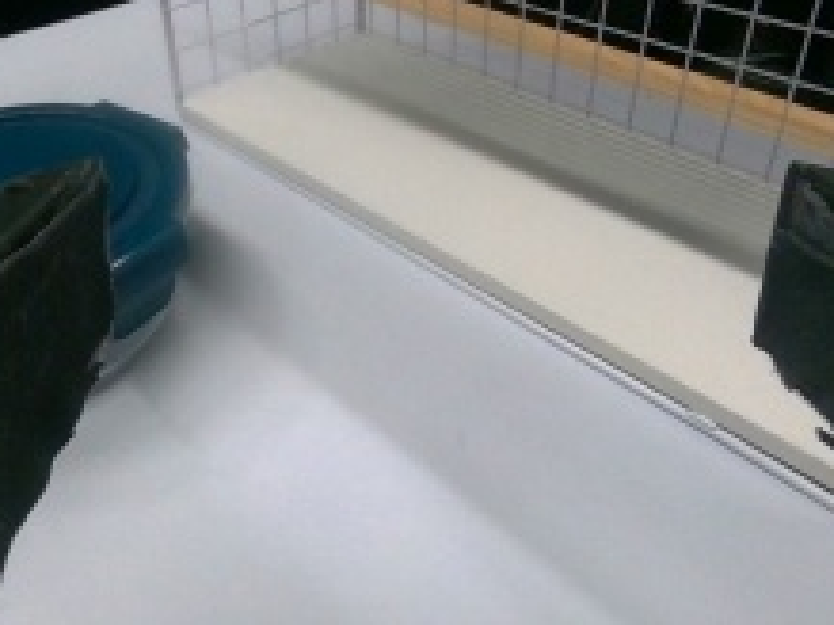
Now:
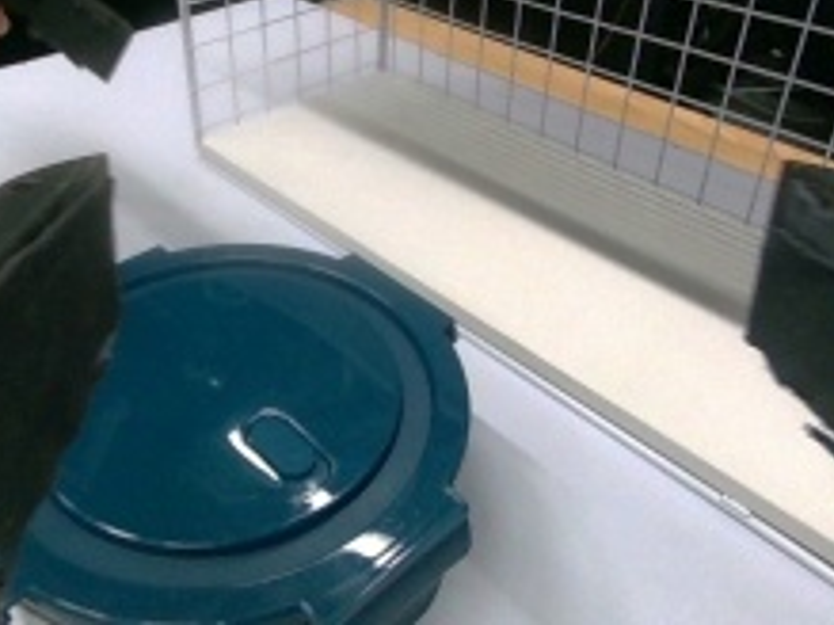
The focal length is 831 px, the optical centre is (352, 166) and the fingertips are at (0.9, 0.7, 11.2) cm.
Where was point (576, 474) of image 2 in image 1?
[551, 402]
